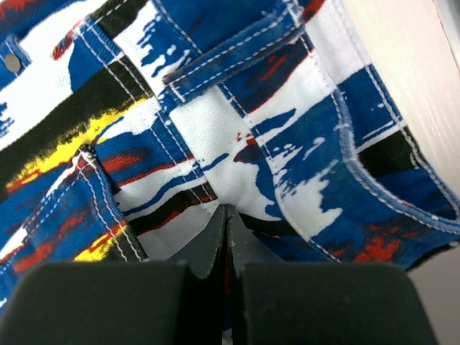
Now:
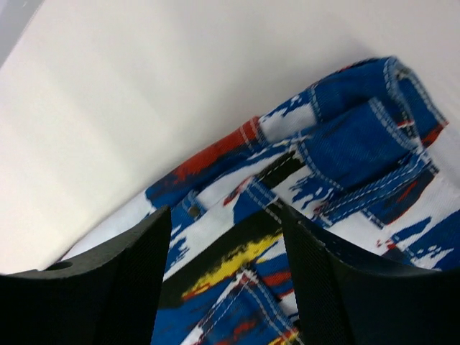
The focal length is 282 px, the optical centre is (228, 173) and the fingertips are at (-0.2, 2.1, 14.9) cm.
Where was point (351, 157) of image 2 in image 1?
out of view
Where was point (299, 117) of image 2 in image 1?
out of view
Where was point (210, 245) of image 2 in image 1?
[43, 119]
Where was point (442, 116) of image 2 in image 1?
out of view
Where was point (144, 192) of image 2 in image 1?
out of view
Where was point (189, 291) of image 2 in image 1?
[15, 180]
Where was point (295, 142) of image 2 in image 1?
out of view
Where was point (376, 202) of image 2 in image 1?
[235, 73]
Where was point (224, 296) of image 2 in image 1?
[56, 186]
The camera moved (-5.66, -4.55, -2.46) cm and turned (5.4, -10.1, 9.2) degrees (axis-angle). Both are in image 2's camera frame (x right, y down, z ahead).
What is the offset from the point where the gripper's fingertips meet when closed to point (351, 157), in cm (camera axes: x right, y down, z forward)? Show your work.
In image 1: out of view, so can't triangulate
Depth ≈ 13.0 cm
Right of the camera = (x - centre x) · depth / focal length = (351 - 228) · 13.0 / 282 = 5.7 cm
Down from the camera = (y - centre y) · depth / focal length = (157 - 173) · 13.0 / 282 = -0.7 cm
From the fingertips = (right, down, depth) - fingertips = (5.7, -0.7, 13.0) - (-0.2, 2.1, 14.9) = (5.9, -2.8, -1.9) cm
Between the fingers? no
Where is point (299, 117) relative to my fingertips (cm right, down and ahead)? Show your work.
In image 1: out of view, so can't triangulate
Depth ≈ 14.2 cm
Right of the camera = (x - centre x) · depth / focal length = (299 - 228) · 14.2 / 282 = 3.6 cm
Down from the camera = (y - centre y) · depth / focal length = (117 - 173) · 14.2 / 282 = -2.8 cm
From the fingertips = (right, down, depth) - fingertips = (3.6, -2.8, 14.2) - (-0.2, 2.1, 14.9) = (3.8, -4.9, -0.7) cm
Between the fingers? no
